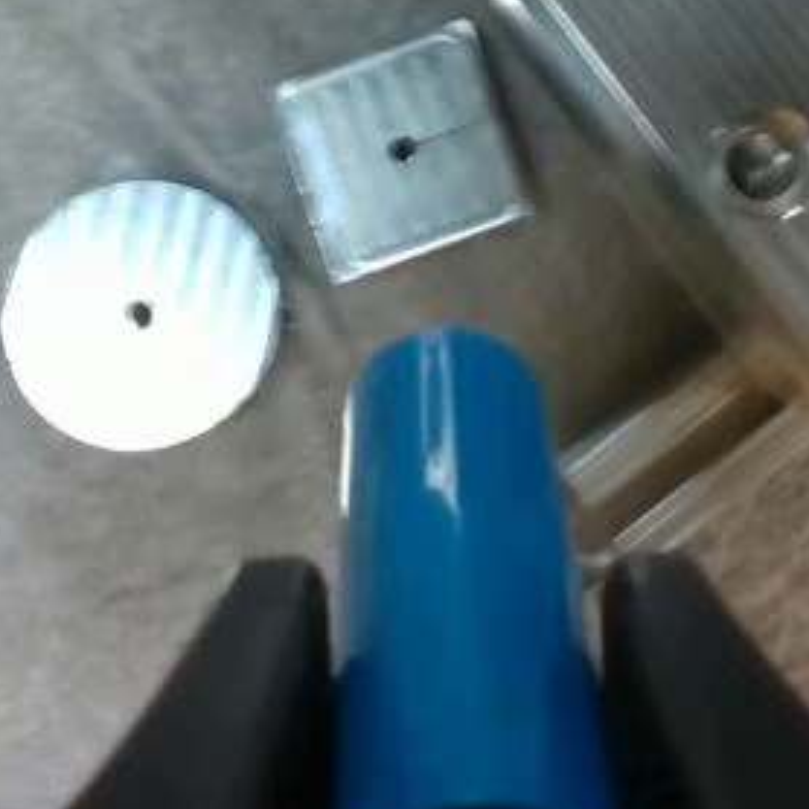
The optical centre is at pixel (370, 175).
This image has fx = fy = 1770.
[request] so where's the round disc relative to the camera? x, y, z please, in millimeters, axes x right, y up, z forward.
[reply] (-43, -27, 326)
